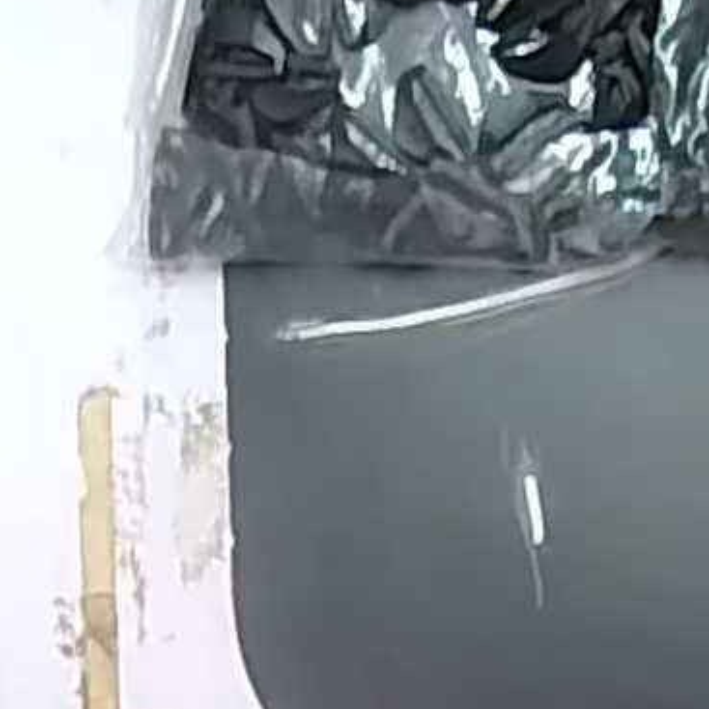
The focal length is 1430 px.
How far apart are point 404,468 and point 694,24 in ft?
0.45

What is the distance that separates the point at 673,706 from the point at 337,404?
121mm

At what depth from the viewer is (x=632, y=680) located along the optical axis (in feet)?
1.22

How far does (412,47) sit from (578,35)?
1.78 inches

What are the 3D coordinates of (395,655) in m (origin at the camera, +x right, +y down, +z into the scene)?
(0.011, 0.081, 0.380)

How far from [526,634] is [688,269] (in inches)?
4.19

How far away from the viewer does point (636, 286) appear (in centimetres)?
38.2

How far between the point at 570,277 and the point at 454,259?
3.1cm

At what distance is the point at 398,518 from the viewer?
0.38 meters

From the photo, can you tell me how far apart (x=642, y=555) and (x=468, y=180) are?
0.361ft

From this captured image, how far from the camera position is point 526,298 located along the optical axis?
38.6cm

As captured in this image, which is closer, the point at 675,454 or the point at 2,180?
the point at 675,454

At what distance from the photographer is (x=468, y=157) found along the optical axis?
38.9cm

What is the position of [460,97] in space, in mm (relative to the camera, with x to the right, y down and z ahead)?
(29, -68, 393)

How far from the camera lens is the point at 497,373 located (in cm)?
38.4

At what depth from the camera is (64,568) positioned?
15.61 inches

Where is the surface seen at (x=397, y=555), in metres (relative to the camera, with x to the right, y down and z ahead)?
(0.011, 0.054, 0.382)

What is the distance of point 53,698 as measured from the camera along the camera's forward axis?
392mm

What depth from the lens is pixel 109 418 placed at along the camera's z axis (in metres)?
0.40
